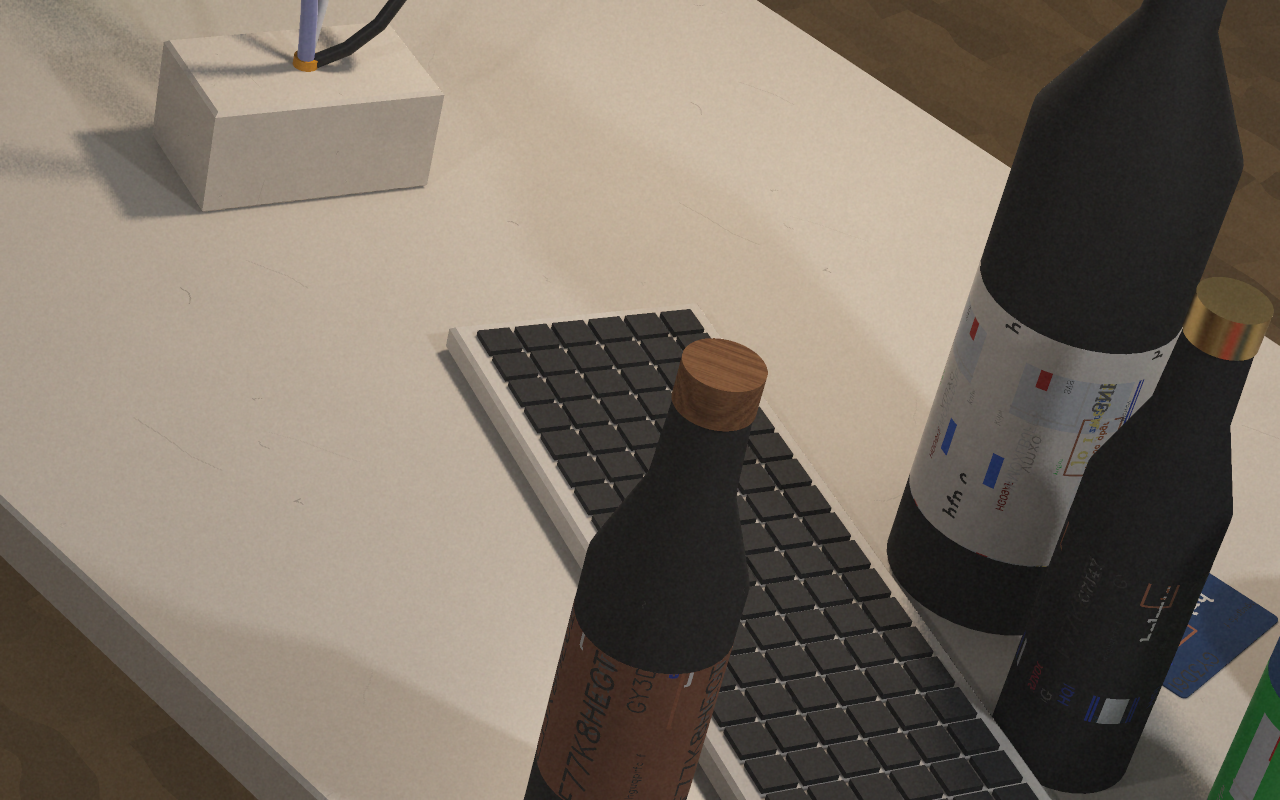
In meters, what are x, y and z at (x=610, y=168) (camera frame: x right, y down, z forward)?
(-0.015, -0.120, 1.531)

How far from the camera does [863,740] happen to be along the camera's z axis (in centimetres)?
120.0

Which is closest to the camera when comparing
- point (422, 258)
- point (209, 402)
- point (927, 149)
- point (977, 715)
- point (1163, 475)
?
point (1163, 475)

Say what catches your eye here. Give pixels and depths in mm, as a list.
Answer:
- bottle [1134,556]: 1147 mm

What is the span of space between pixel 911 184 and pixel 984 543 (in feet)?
1.18

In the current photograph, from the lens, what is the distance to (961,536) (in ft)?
4.17

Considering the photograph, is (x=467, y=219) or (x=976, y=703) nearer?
(x=976, y=703)

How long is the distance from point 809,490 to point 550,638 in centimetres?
15.5

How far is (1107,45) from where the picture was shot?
116.6 centimetres

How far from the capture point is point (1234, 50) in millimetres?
3558

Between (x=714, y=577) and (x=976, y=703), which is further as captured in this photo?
(x=976, y=703)

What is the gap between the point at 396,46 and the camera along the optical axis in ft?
4.83

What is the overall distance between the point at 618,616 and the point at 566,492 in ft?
0.81

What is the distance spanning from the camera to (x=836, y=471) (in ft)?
4.47

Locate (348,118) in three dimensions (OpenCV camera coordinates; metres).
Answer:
(-0.141, -0.136, 1.429)

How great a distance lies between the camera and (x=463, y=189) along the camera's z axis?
148.7cm

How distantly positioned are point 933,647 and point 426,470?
0.23m

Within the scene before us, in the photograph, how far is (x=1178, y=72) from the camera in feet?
3.77
